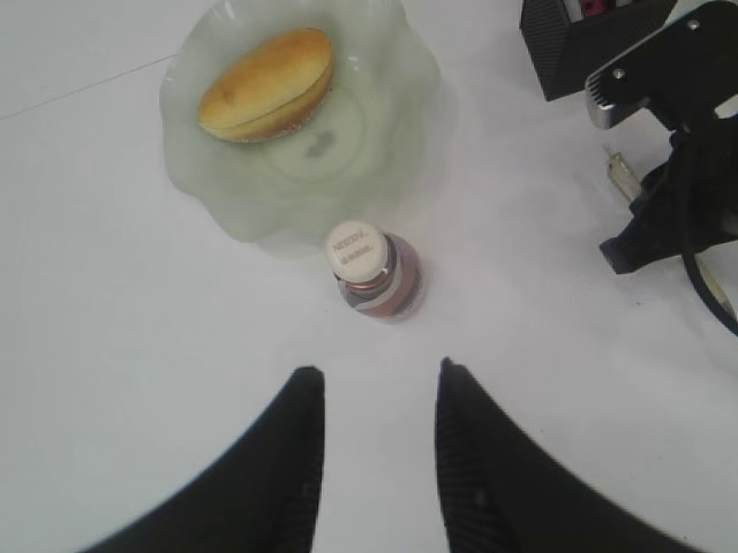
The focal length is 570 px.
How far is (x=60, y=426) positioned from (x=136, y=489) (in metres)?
0.087

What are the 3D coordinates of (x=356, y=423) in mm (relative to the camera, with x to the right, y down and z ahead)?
(-10, 129, 437)

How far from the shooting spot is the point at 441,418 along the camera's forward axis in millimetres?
111

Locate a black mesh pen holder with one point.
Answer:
[571,39]

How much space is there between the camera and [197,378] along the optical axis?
0.465 metres

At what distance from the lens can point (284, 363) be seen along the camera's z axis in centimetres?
45.4

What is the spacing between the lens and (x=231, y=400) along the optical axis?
0.457 metres

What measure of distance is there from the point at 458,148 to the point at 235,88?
0.180 m

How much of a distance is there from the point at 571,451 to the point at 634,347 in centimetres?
8.8

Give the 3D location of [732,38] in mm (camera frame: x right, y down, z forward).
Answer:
(164, -98, 257)

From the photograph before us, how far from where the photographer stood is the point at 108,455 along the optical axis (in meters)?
0.466

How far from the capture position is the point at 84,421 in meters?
0.475

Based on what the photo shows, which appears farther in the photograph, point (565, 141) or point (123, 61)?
point (123, 61)

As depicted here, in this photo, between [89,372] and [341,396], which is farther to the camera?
[89,372]

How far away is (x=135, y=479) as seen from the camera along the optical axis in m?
0.459

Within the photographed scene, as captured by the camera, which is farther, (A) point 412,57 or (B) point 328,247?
(A) point 412,57

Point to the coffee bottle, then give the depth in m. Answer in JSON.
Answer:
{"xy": [375, 271], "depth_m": 0.294}

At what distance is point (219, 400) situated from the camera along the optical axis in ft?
1.503

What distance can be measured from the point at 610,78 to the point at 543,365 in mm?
222
